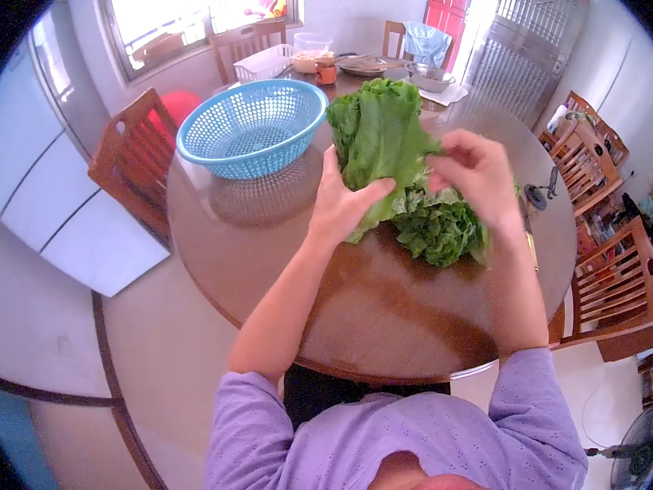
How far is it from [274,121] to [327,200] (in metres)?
0.404

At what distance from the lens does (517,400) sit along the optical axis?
17.7 centimetres

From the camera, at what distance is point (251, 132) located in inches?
22.03

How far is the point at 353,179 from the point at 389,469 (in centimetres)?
31.3

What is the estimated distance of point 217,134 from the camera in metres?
0.546

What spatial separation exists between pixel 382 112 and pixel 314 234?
0.517 ft

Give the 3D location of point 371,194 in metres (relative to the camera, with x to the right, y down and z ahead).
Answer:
(0.050, -0.056, 0.274)

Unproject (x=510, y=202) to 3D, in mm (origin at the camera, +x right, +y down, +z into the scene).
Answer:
(180, -45, 195)

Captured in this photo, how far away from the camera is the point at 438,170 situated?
0.794ft

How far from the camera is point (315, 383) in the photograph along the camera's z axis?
51.0 cm

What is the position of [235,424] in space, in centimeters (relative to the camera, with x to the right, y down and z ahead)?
(-10.0, 18.9, 20.3)

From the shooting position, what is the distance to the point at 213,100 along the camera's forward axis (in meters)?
0.502

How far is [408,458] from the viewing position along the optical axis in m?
0.148

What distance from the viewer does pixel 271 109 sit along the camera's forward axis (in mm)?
566

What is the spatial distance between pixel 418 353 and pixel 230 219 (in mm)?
500

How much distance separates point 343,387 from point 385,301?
220mm

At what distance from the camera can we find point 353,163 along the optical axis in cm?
28.9
